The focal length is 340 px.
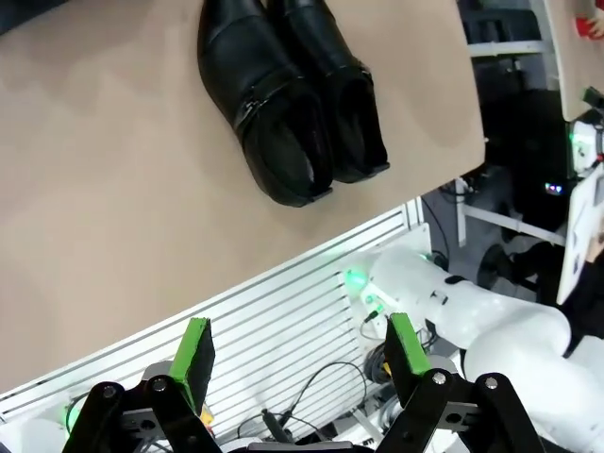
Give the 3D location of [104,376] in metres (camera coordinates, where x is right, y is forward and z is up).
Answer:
(-0.352, 0.503, -0.257)

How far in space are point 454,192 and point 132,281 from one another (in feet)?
6.35

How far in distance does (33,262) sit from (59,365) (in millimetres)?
141

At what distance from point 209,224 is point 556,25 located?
4.682 feet

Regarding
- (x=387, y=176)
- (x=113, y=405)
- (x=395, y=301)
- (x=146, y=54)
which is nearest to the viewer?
(x=113, y=405)

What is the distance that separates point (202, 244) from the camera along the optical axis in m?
0.39

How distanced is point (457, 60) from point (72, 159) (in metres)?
0.60

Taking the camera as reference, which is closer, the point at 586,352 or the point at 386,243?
the point at 386,243

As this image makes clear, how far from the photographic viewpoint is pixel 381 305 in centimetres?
67.0

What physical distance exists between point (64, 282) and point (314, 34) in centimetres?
39.1

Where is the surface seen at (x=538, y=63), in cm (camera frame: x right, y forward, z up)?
(195.5, 209.4, 138.9)

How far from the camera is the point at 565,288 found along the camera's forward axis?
1.30 meters

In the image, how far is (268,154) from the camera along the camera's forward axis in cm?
32.8

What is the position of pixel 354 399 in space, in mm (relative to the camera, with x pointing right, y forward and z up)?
(135, 797, -428)

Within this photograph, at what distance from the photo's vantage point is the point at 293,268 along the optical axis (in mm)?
623

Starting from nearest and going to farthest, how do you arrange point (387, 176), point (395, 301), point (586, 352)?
point (387, 176)
point (395, 301)
point (586, 352)

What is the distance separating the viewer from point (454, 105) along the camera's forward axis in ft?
1.73

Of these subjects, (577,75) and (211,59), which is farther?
(577,75)

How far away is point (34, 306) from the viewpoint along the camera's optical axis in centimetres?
31.0

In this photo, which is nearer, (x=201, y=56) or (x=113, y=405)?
(x=113, y=405)

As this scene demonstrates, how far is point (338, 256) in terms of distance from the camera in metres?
0.66

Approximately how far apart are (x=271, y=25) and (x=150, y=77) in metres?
0.14

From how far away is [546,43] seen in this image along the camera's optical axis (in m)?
0.98
